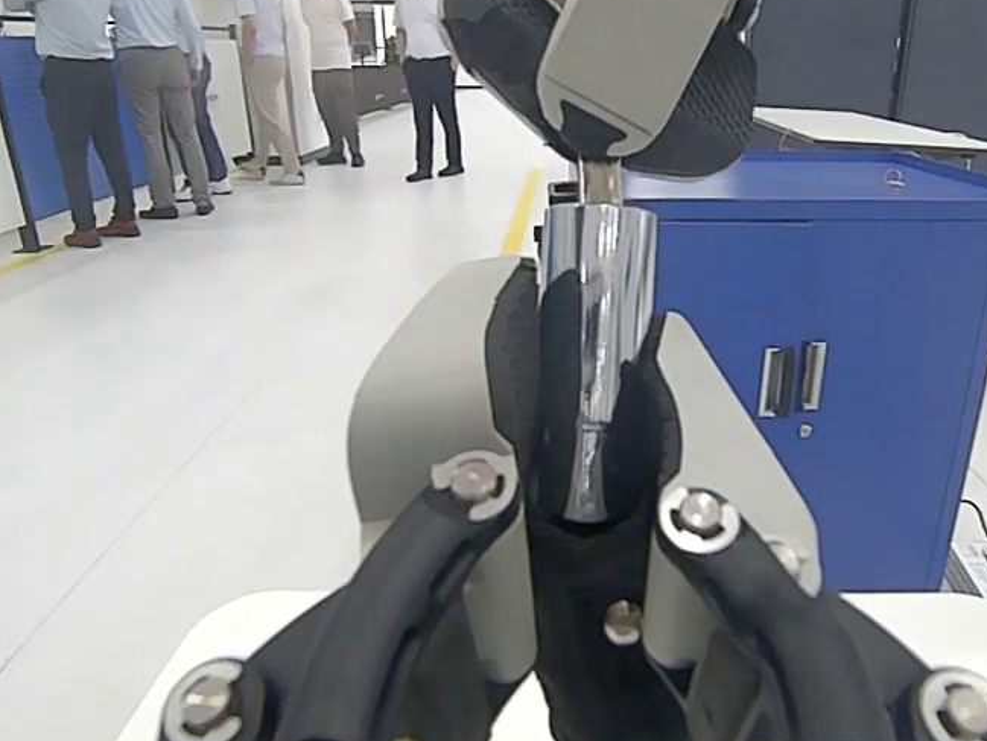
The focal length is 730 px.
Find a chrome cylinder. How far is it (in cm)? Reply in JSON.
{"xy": [601, 248], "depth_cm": 11.3}
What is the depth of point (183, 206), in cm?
444.3
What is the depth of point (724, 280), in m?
1.02
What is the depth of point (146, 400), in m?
2.16
